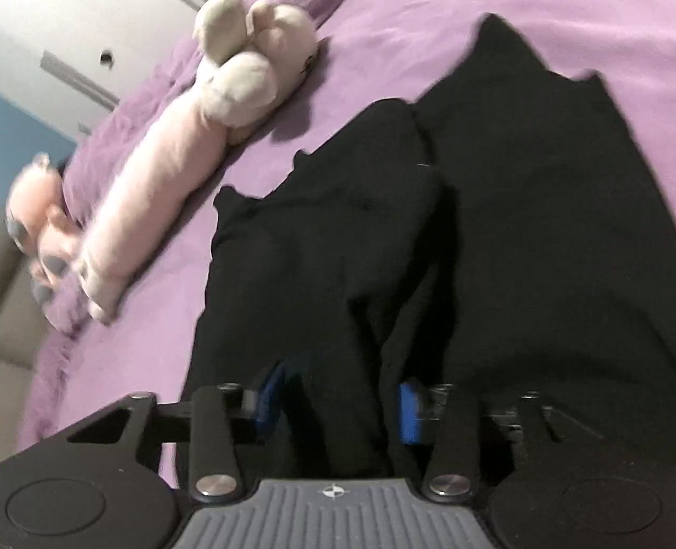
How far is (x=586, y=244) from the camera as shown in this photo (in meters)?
0.116

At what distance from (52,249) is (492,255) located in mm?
1185

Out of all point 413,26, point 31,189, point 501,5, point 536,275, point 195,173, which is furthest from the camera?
point 31,189

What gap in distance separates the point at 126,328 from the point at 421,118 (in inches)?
22.13

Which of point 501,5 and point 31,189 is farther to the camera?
point 31,189

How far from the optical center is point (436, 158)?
0.577 ft

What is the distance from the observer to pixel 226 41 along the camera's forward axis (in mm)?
359

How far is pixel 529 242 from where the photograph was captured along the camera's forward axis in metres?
0.124

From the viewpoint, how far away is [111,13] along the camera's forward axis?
4.715 feet

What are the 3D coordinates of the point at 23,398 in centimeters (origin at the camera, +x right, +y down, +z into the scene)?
(-112.4, 44.1, 103.2)

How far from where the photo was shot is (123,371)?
488 millimetres

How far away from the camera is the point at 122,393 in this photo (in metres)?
0.455

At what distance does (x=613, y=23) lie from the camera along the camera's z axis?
0.144m

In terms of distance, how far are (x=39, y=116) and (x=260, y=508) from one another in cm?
273.4

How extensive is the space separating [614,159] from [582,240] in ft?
0.135

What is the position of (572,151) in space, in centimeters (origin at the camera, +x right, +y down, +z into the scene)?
(9.6, -5.0, 13.6)

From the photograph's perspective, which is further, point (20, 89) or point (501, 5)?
point (20, 89)

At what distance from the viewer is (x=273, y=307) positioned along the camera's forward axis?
18.0cm

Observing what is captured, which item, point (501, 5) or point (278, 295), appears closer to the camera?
point (278, 295)

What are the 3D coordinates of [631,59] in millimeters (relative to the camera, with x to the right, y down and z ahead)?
(144, -106, 132)

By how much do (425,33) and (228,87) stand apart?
7.93 inches

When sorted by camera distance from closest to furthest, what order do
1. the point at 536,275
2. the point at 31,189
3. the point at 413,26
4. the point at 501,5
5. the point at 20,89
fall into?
1. the point at 536,275
2. the point at 501,5
3. the point at 413,26
4. the point at 31,189
5. the point at 20,89

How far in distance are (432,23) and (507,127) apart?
0.199m
